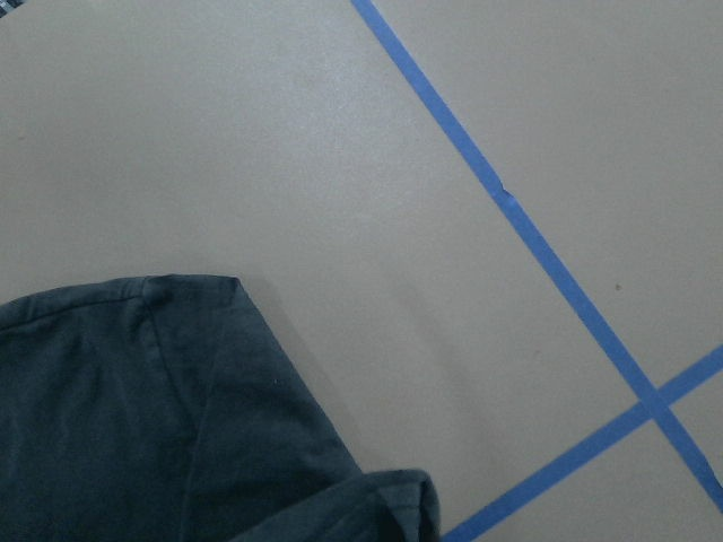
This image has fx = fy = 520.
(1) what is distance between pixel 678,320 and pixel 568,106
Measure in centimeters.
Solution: 13.0 cm
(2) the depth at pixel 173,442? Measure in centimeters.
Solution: 27.1 cm
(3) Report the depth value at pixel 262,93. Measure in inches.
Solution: 12.2 in
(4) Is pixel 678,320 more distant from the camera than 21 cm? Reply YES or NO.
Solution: YES
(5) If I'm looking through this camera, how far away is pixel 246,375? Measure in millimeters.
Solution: 271 mm
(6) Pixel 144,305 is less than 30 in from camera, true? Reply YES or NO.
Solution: YES
